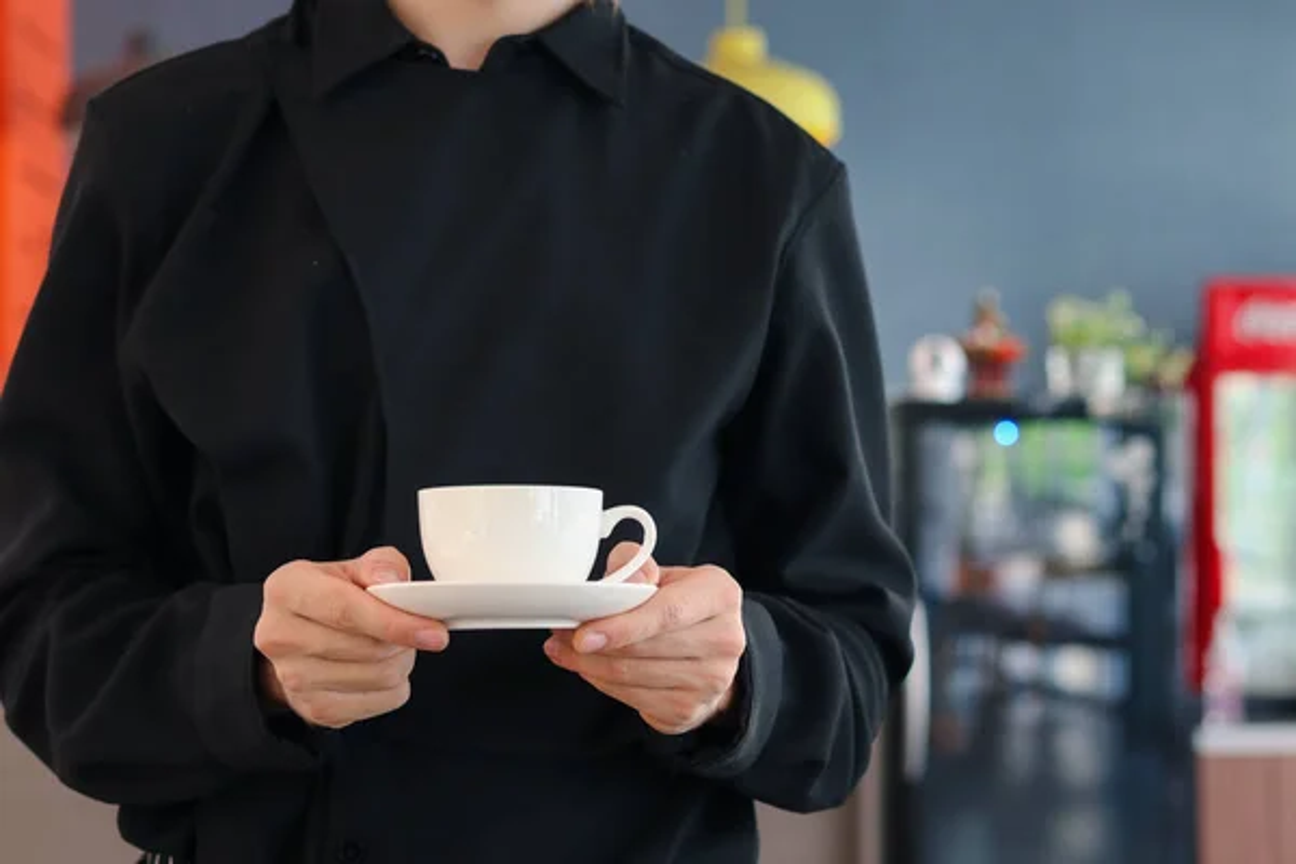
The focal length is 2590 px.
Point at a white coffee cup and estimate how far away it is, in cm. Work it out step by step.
Pixel: (521, 534)
Edges: (420, 530), (655, 536)
Size in the image = sqrt((655 - 420)^2 + (536 - 530)^2) = 235 px
True size ≈ 12.6 cm
Distance = focal length * true size / size in the image = 2590 * 12.6 / 235 = 138.9 cm
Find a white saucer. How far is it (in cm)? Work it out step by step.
Pixel: (513, 603)
Edges: (370, 592), (655, 592)
Size in the image = 655 - 370 = 285 px
True size ≈ 14.1 cm
Distance = focal length * true size / size in the image = 2590 * 14.1 / 285 = 128.1 cm
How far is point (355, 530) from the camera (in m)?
1.514
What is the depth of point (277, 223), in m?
1.565
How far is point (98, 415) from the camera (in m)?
1.536
